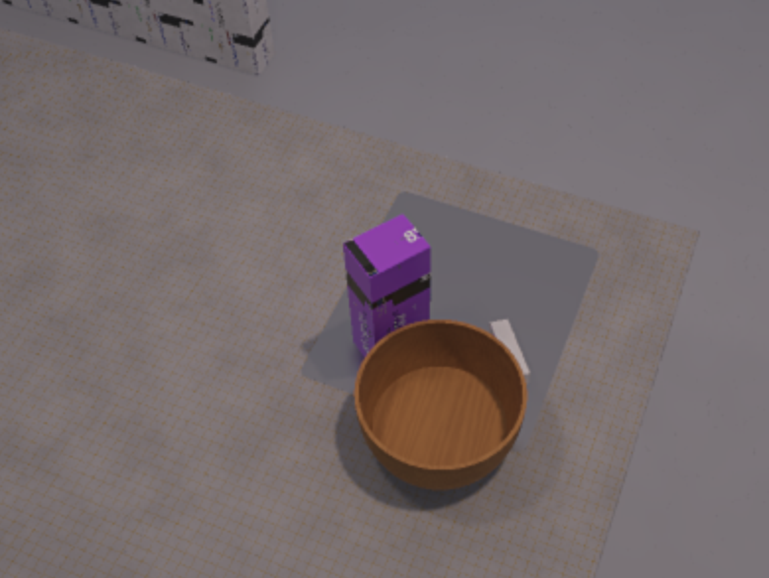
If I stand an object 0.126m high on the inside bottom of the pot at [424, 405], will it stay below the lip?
no
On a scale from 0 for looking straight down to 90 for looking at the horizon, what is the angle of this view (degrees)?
36
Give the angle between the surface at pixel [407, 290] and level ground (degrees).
90
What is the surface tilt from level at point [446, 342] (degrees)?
83
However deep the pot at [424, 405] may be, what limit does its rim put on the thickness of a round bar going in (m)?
0.172
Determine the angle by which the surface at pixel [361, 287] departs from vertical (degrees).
0
